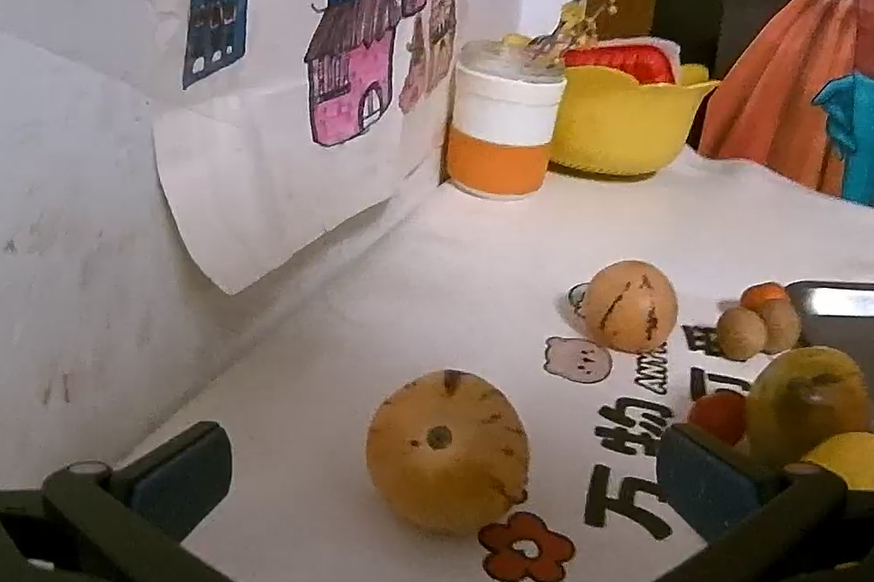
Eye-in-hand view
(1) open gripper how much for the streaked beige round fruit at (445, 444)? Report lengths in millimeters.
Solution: I'd say 46 millimeters.
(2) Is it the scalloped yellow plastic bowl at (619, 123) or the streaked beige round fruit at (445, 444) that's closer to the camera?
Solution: The streaked beige round fruit is nearer the lens.
